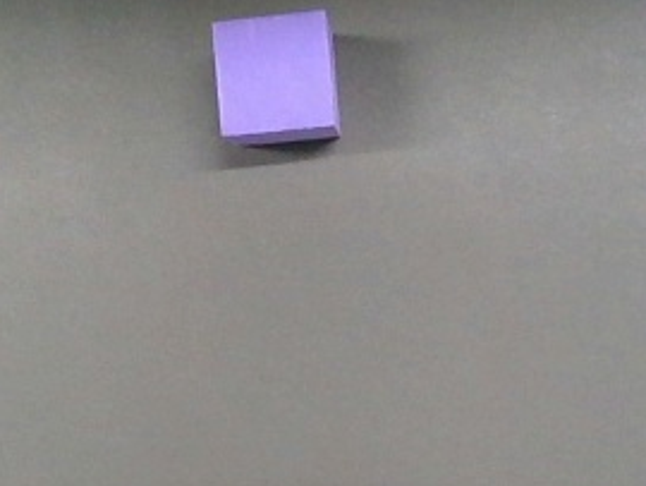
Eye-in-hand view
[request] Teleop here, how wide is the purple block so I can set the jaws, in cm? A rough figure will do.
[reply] 6
